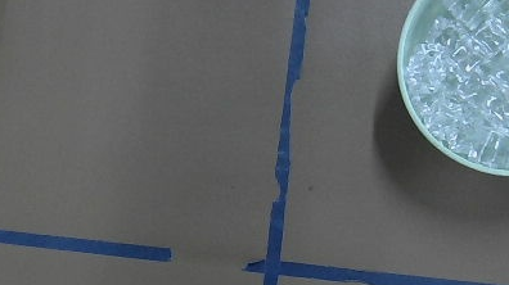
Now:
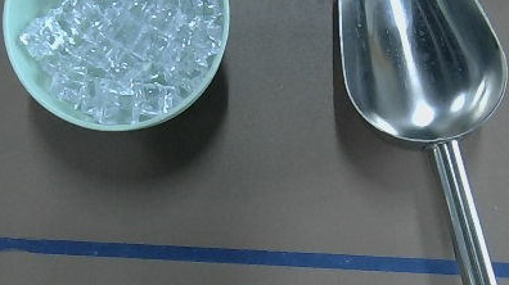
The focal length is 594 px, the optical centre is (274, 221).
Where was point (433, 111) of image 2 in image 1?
out of view
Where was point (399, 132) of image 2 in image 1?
out of view
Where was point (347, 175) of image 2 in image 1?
out of view
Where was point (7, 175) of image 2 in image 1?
[348, 206]
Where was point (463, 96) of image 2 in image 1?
out of view
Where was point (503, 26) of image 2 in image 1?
out of view
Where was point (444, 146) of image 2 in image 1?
out of view
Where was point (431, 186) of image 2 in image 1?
out of view
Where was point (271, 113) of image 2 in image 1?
out of view
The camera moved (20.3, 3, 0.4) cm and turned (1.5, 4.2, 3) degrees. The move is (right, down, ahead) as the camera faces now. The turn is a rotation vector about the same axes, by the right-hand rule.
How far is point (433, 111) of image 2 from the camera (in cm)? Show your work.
In image 1: out of view, so can't triangulate
Depth ≈ 37.3 cm
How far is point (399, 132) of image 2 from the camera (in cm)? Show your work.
In image 1: out of view, so can't triangulate
Depth ≈ 36.7 cm
